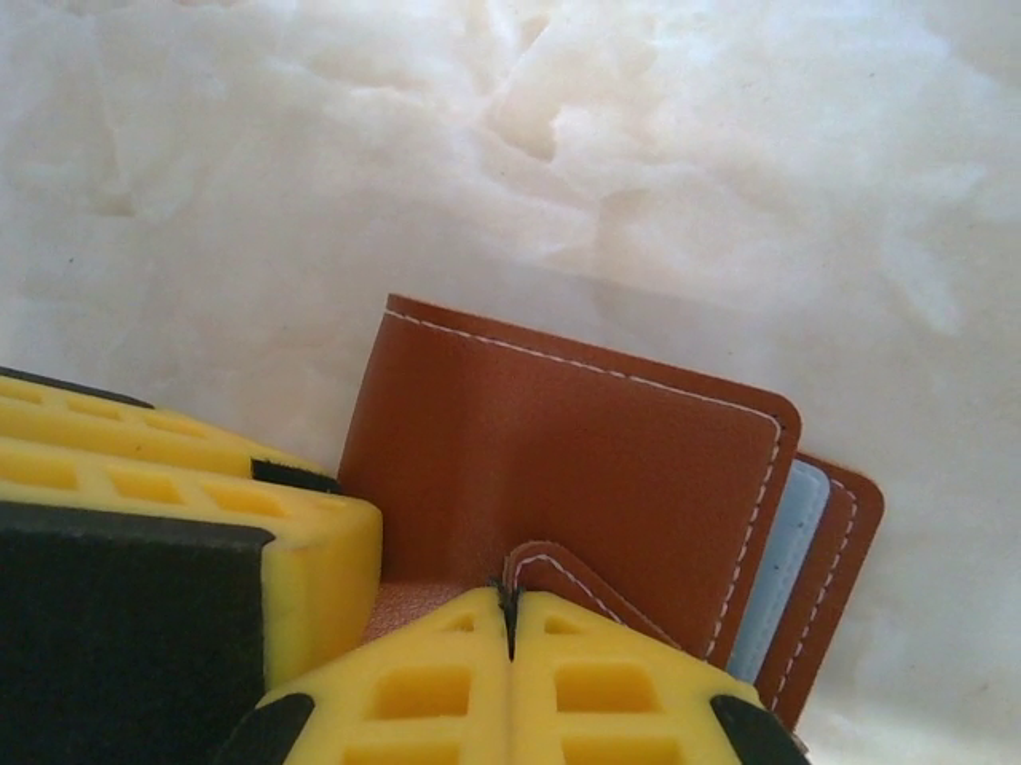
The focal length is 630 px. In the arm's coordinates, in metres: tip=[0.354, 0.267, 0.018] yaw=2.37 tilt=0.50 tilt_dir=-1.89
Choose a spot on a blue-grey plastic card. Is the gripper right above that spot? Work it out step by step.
Blue-grey plastic card: at (806, 493)
Going straight down, the gripper lands at: (528, 603)
Gap right in the picture ≈ 0.043 m
Gap up in the picture ≈ 0.020 m
Picture right, in the arm's axes = (cos(yaw), sin(yaw)) = (cos(2.37), sin(2.37)) = (-0.717, 0.697)
Picture up, in the arm's axes = (-sin(yaw), cos(yaw)) = (-0.697, -0.717)
Move = gap right × picture right + gap up × picture up = 0.043 × (-0.717, 0.697) + 0.020 × (-0.697, -0.717) = (-0.045, 0.016) m
New position = tip + move = (0.354, 0.267) + (-0.045, 0.016) = (0.309, 0.283) m
Distance to move = √((-0.045)² + 0.016²) = 0.048 m
Lined up (within 0.02 m)? 0.048 ≥ 0.02, so no
